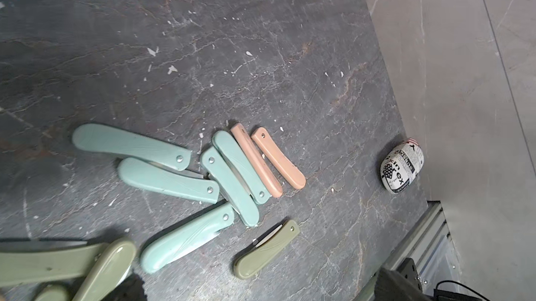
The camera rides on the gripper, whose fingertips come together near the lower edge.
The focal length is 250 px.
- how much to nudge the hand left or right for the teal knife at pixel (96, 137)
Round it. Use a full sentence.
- In the left-right direction, the teal knife at pixel (96, 137) is displaced from the claw by 0.14 m left.
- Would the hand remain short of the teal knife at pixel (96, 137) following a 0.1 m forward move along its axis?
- yes
